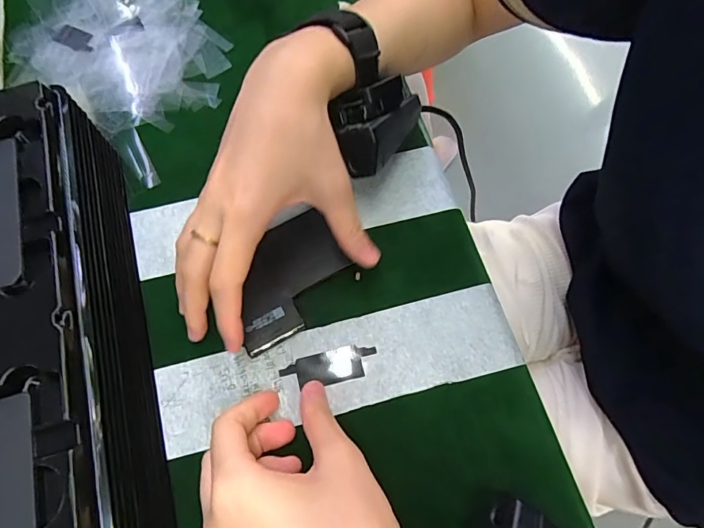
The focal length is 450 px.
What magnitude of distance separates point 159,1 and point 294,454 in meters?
0.38

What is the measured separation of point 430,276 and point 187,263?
145mm

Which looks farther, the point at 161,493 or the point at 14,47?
the point at 14,47

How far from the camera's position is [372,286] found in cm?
28.3

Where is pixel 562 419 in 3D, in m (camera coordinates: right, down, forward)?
(0.197, 0.146, 0.436)

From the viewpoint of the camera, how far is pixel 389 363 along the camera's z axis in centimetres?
26.7

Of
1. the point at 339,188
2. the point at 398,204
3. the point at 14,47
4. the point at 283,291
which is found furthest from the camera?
the point at 14,47

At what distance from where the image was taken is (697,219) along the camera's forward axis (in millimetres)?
277

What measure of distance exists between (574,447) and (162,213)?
409 millimetres

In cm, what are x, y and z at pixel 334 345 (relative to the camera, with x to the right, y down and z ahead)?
(-1.1, 4.9, 27.1)

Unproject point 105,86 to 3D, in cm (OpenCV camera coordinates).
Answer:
(-19.0, -13.7, 34.3)

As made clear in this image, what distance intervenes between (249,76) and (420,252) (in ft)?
0.48

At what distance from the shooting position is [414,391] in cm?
26.0

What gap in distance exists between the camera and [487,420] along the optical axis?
249 mm

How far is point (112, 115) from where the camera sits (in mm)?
334

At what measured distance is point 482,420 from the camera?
249mm

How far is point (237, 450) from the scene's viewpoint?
0.670 ft

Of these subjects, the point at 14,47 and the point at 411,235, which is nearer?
the point at 411,235

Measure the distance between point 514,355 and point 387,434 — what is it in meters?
0.09

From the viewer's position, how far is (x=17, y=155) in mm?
230

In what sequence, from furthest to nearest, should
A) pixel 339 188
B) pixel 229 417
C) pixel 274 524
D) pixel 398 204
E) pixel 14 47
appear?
pixel 14 47 > pixel 398 204 > pixel 339 188 > pixel 229 417 > pixel 274 524

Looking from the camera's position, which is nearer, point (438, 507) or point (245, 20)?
point (438, 507)

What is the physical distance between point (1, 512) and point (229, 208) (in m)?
0.16
